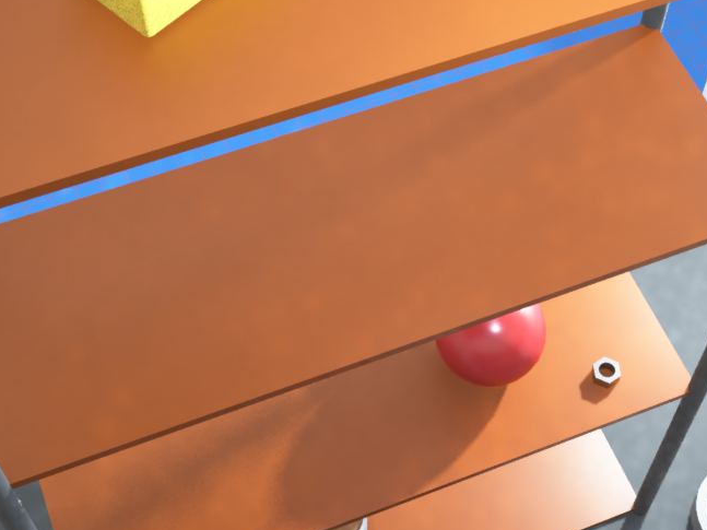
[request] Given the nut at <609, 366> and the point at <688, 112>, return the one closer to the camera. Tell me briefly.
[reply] The point at <688, 112> is nearer.
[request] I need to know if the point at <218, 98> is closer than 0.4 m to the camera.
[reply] No.
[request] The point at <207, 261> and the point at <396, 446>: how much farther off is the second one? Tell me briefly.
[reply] About 0.196 m.
